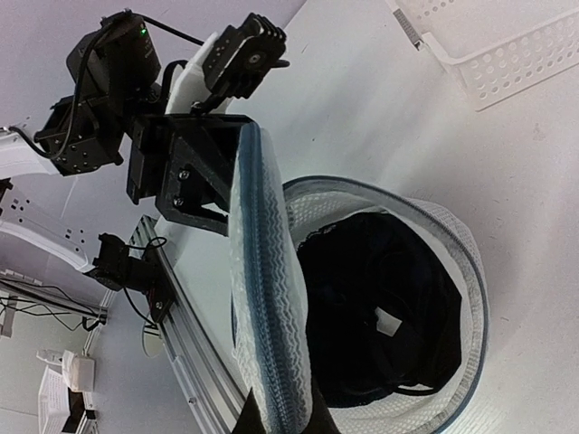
| the spot at pixel column 512, row 395 distance from viewpoint | 170 mm |
| the spot at pixel column 156, row 192 vs the spot at pixel column 189, row 376 closest | the spot at pixel column 156, row 192 |
| distance from camera to the spot at pixel column 294, row 21 | 665 mm |
| front-most of the spot at pixel column 136, row 364, the spot at pixel column 21, row 200 | the spot at pixel column 21, row 200 |
| real distance the spot at pixel column 189, row 376 to the spot at pixel column 512, row 395 | 414 mm |
